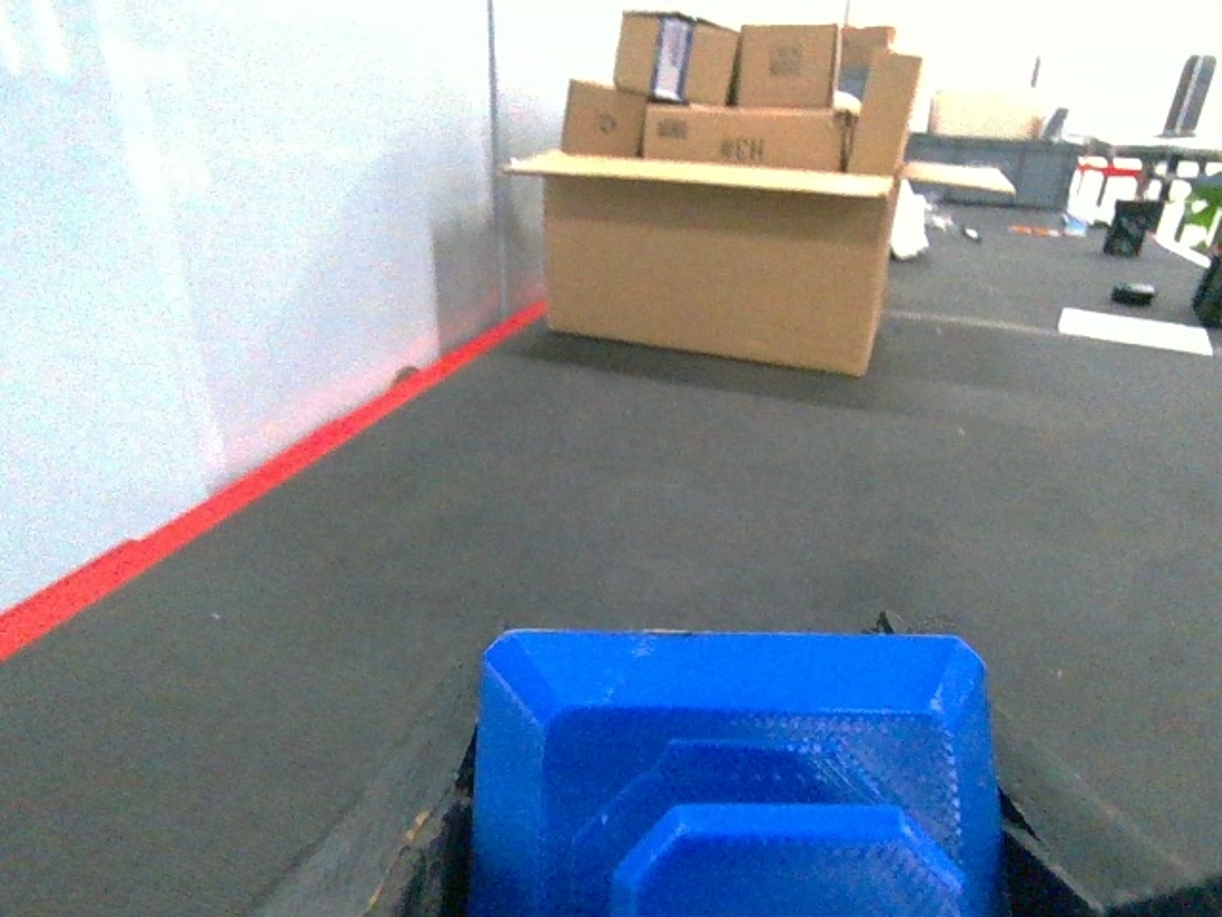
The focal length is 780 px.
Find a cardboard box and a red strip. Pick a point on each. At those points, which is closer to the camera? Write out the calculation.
Cardboard box: at (673, 58), depth ~ 98.1 cm
Red strip: at (35, 610), depth ~ 55.2 cm
Compare the depths: 55.2 < 98.1
Answer: red strip
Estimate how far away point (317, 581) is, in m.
0.589
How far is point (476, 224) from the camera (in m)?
1.091
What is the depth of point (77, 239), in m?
0.563
